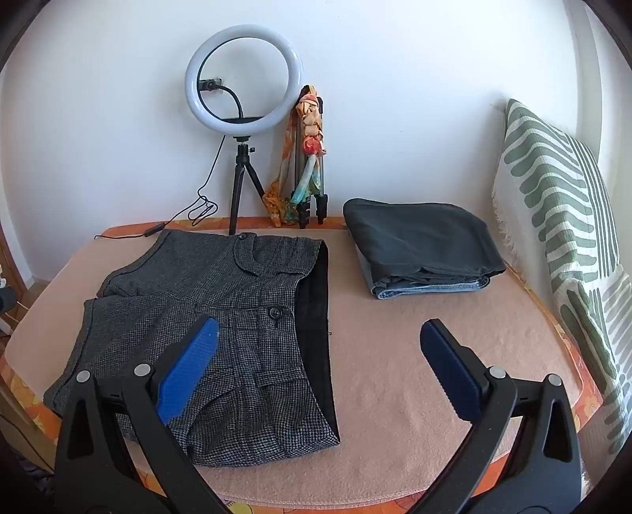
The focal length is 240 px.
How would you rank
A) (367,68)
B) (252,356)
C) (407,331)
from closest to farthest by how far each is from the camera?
(252,356), (407,331), (367,68)

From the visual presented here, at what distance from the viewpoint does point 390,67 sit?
1.431 ft

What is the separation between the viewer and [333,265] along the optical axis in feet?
1.456

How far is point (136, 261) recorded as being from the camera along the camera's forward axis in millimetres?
410

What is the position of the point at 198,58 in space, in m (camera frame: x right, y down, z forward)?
(-0.239, -0.383, 0.331)

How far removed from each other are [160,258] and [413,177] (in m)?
0.625

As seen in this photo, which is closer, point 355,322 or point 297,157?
point 355,322

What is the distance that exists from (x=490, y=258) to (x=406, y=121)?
0.377 meters

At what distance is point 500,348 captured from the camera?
26.3 cm

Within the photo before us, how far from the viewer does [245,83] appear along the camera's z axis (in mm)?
445

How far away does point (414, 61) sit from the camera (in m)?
0.423

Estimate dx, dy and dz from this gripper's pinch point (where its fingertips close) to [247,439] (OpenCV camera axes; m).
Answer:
(-0.061, 0.126, 0.026)

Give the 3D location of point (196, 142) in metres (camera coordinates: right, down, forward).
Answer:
(-0.302, -0.268, 0.515)

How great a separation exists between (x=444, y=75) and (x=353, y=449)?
741 millimetres

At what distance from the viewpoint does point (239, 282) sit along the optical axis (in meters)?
0.356

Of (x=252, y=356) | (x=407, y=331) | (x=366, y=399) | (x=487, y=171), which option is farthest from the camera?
(x=487, y=171)

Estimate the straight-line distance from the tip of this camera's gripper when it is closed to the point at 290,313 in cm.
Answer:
18.3

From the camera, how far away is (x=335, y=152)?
54.9 centimetres

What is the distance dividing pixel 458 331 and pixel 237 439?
0.317m

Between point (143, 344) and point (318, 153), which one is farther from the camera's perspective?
point (318, 153)

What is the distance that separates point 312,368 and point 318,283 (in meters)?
0.152

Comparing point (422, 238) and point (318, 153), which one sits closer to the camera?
point (422, 238)

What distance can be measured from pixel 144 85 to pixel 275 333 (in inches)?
26.90

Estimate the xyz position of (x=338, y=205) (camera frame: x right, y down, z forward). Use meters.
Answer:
(0.055, -0.113, 0.618)

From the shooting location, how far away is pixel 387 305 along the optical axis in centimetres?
35.4

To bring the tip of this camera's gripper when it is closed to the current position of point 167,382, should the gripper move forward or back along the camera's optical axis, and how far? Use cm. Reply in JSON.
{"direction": "back", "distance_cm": 7.2}

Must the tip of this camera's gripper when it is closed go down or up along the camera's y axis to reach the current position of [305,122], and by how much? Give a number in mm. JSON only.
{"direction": "up", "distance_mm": 276}
